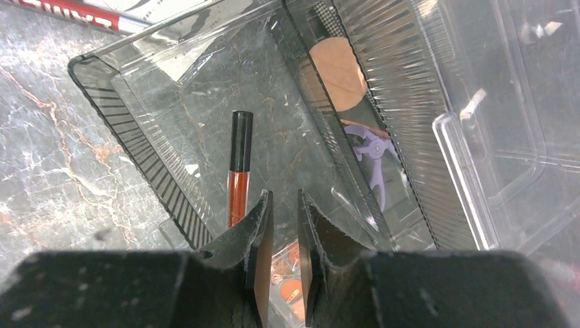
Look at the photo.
Q: Does the TCP fall short of the lip gloss at 242,117 after 10 centimeters along its heading?
A: no
Q: What's the left-right separation from the fingertips to the lip gloss at 242,117? Roughly is fine.
A: 3 centimeters to the left
